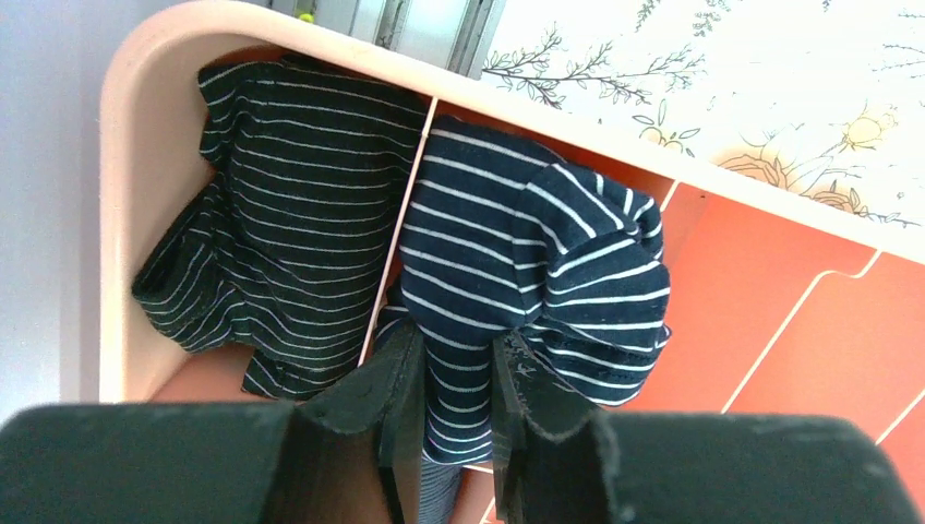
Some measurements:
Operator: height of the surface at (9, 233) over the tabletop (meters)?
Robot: approx. 0.000 metres
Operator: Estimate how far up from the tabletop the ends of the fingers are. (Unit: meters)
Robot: approx. 0.054 metres
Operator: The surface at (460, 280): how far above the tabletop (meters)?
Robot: approx. 0.074 metres
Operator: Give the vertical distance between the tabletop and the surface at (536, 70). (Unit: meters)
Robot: approx. 0.000 metres
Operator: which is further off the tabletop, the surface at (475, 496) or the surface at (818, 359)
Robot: the surface at (475, 496)
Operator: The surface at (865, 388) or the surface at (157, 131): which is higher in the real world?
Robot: the surface at (157, 131)
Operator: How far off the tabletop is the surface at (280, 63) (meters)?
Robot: approx. 0.055 metres
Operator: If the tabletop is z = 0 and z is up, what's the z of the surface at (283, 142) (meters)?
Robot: approx. 0.058 metres
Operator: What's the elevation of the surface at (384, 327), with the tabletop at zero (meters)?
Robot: approx. 0.063 metres
